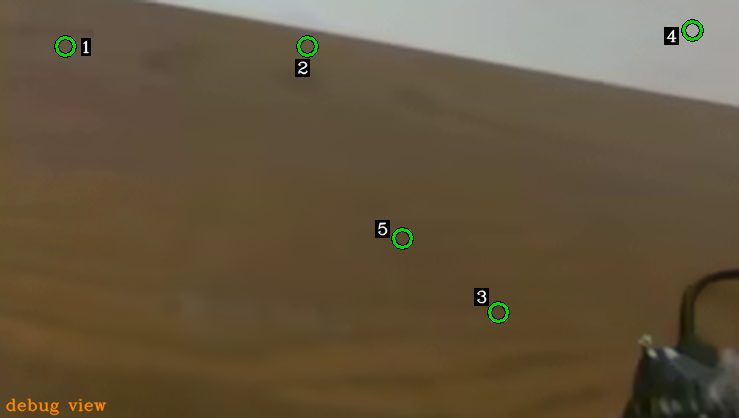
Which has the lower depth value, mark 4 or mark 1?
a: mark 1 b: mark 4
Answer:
a
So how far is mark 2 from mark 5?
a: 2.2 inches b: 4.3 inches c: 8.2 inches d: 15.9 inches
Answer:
c
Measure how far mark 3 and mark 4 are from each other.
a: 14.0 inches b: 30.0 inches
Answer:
a
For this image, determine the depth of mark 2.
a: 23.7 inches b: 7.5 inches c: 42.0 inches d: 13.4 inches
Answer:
a
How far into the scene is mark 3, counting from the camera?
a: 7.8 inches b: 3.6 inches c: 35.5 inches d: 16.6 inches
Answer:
d
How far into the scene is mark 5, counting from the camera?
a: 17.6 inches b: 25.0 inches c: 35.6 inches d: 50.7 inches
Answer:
a
